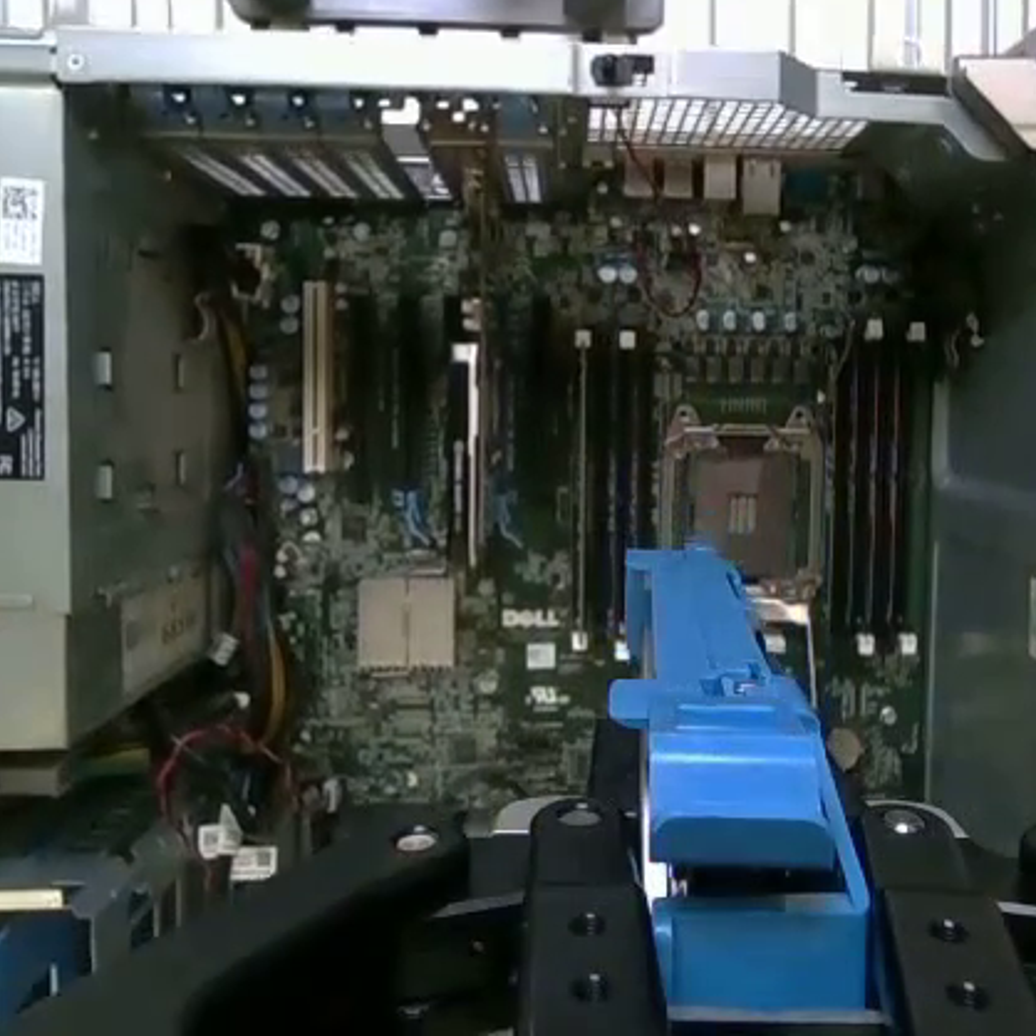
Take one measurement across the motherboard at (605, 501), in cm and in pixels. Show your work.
Physical size: about 30.2 cm
Opposite edges: (274, 511), (905, 492)
Apparent size = sqrt((905 - 274)^2 + (511 - 492)^2) = 631 px
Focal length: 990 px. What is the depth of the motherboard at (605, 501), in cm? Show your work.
Distance = focal length * physical size / apparent size = 990 * 30.2 / 631 = 47.4 cm
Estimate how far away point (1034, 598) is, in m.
0.378
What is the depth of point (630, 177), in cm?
44.7
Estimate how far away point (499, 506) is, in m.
0.458
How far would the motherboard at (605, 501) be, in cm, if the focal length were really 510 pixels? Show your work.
Distance = focal length * physical size / apparent size = 510 * 30.2 / 631 = 24.4 cm
